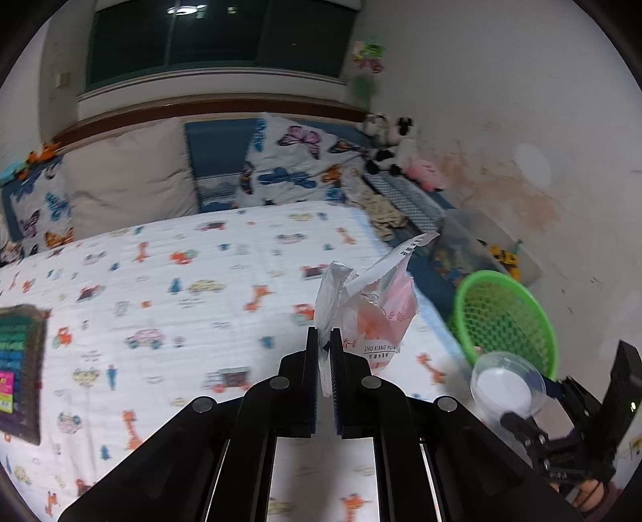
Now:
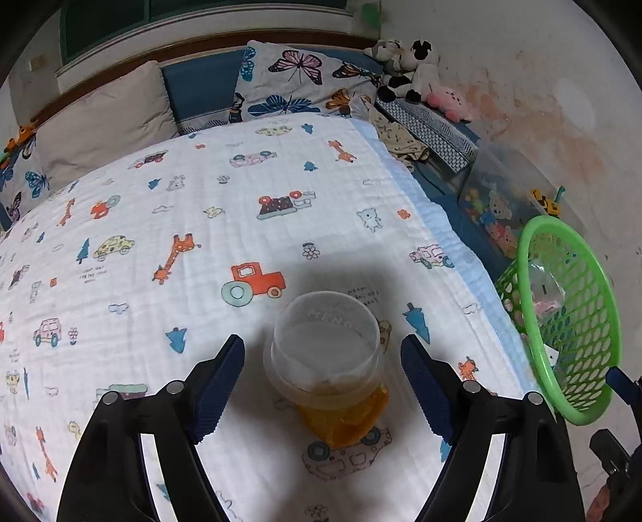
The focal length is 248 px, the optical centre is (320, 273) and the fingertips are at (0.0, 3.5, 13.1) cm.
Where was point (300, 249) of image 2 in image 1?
[331, 298]
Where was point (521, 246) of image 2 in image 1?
[458, 294]
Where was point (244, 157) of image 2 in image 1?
[286, 236]
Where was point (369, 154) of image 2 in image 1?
[364, 237]
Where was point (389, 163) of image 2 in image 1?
[378, 244]
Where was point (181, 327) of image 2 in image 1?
[271, 336]
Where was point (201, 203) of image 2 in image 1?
[265, 266]
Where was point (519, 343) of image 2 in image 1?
[456, 349]
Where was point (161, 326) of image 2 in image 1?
[258, 335]
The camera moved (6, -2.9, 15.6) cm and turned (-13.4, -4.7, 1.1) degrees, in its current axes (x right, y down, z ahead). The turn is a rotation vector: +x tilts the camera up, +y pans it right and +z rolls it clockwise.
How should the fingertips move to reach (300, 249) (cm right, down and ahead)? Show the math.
In image 1: (331, 298)
Lens distortion: small
With the camera's turn undone = (331, 298) rotated by (13.4, 4.7, -1.1) degrees = (352, 239)
Shift in x = 352 − 300 = 52 px
Pixels from centre = 352 − 320 = 32 px
Depth = (focal length × move right − pixels from centre × move ahead) ÷ shift = (248 × 6 − 32 × 15.6) ÷ 52 = (1488 − 499.2) ÷ 52 = 988.8 ÷ 52 = 19.0 cm
Right of the camera = (x − centre x) × depth ÷ focal length = (300 − 320) × 19.0 ÷ 248 = -1.5 cm
Down from the camera = (y − centre y) × depth ÷ focal length = (249 − 273) × 19.0 ÷ 248 = -1.8 cm
From the fingertips = (right, down, depth) − fingertips = (-1.5, -1.8, 19.0) − (0.0, 3.5, 13.1) = (-1.5, -5.3, 5.9) cm
Is that point where the fingertips would close? no
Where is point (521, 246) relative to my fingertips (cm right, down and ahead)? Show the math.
In image 1: (458, 294)
Lens distortion: too large to triangulate
Depth by eye ≈ 18.8 cm
Right of the camera ≈ 20.3 cm
Down from the camera ≈ -2.7 cm
From the fingertips = (right, down, depth) − fingertips = (20.3, -2.7, 18.8) − (0.0, 3.5, 13.1) = (20.3, -6.2, 5.7) cm
Is that point where the fingertips would close? no
